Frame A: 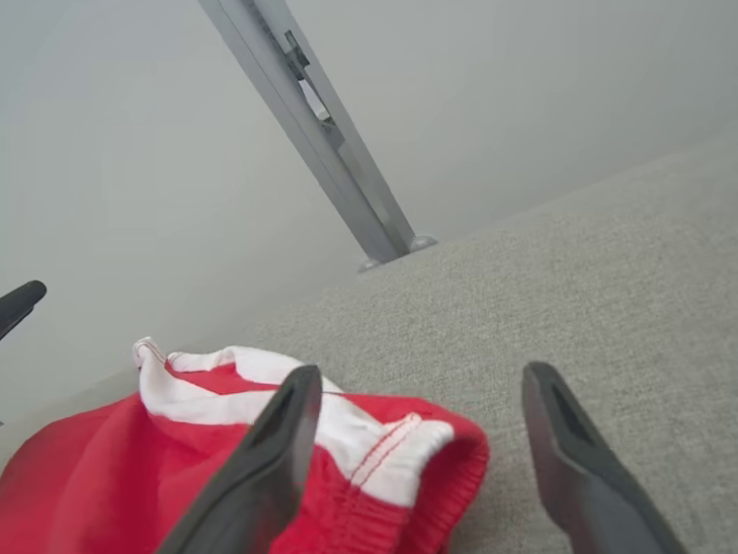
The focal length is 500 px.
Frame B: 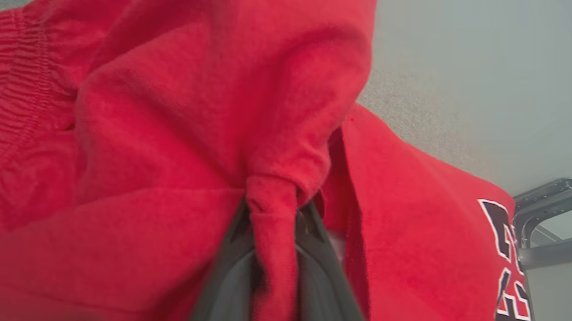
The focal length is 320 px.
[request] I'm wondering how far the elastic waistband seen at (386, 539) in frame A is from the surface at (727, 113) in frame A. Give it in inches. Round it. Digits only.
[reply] 22
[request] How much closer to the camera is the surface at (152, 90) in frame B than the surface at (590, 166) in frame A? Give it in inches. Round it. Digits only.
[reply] 18
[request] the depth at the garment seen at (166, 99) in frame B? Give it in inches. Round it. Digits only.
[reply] 4
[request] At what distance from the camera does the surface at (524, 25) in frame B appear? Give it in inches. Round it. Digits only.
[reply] 21
